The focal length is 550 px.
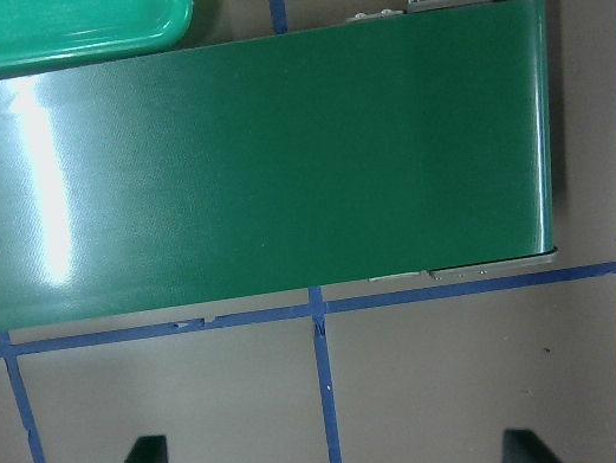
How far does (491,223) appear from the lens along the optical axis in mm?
335

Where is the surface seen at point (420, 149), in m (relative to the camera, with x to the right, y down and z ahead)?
(0.065, -0.048, 0.325)

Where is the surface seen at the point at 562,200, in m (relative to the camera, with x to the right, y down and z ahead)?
(0.185, -0.022, 0.408)

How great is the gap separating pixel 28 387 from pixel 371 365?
0.894 feet

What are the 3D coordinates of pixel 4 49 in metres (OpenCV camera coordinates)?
(-0.197, -0.118, 0.353)

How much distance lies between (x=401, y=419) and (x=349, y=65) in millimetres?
285

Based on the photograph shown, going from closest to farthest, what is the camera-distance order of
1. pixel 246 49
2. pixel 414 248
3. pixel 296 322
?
pixel 246 49, pixel 414 248, pixel 296 322

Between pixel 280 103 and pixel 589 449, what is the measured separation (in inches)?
15.21

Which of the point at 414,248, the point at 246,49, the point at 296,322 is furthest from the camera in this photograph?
the point at 296,322

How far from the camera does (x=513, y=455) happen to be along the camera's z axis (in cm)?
13.7

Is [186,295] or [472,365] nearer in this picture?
[186,295]

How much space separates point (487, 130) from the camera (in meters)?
0.32

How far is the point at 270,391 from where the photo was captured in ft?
1.43

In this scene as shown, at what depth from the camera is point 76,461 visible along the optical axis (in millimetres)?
444

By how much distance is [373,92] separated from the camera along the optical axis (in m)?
0.32

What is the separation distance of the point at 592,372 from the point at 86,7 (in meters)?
0.46

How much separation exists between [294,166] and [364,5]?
0.13 meters

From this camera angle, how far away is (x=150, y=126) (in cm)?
31.7

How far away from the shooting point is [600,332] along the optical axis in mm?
435

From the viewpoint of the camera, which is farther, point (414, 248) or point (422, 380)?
point (422, 380)

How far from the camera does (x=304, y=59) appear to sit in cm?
31.1

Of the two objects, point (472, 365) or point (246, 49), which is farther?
point (472, 365)

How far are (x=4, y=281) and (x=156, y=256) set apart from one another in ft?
0.32
